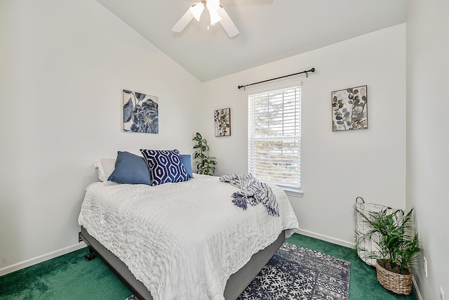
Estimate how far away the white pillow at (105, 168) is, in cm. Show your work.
Opposite edges: (104, 158), (104, 181)
Actual size ≈ 29.7 cm
Size in the image = 181 - 158 = 23 px
Focal length ≈ 200 px
Depth = focal length * actual size / size in the image = 200 * 29.7 / 23 = 258.3 cm
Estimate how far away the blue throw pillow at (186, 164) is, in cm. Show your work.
Opposite edges: (186, 154), (188, 178)
Actual size ≈ 35.3 cm
Size in the image = sqrt((188 - 186)^2 + (178 - 154)^2) = 24 px
Depth = focal length * actual size / size in the image = 200 * 35.3 / 24 = 294.2 cm
